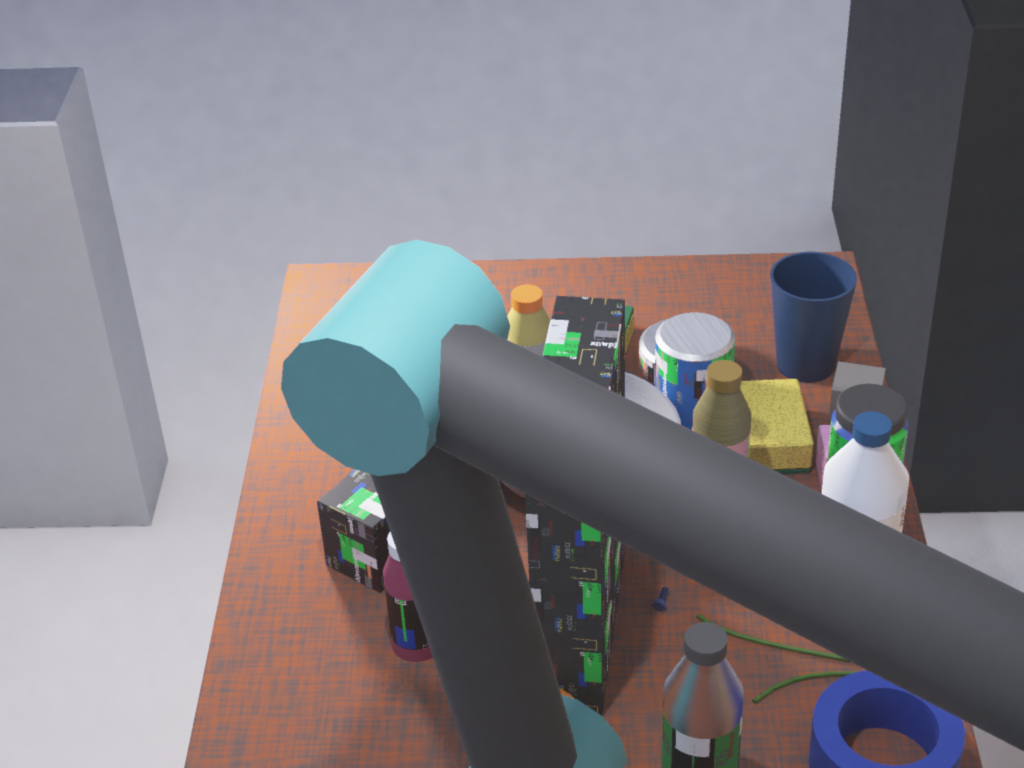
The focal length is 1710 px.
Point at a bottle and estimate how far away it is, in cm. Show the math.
Position in the image: (702, 704)
Edge pixels: (663, 694), (743, 696)
Size in pixels = sqrt((743 - 663)^2 + (696 - 694)^2) = 80 px
Physical size: about 5.7 cm
Distance = focal length * physical size / size in pixels = 1710 * 5.7 / 80 = 121.8 cm
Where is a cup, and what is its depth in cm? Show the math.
Position in the image: (810, 320)
Edge pixels: (813, 252), (813, 382)
Size in pixels = 382 - 252 = 130 px
Physical size: about 12.9 cm
Distance = focal length * physical size / size in pixels = 1710 * 12.9 / 130 = 169.7 cm
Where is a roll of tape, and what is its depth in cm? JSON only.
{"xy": [885, 711], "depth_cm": 135.1}
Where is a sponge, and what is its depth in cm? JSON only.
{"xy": [779, 425], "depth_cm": 160.1}
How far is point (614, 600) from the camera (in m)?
1.437
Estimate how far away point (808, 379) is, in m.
1.705
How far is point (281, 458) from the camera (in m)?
1.649
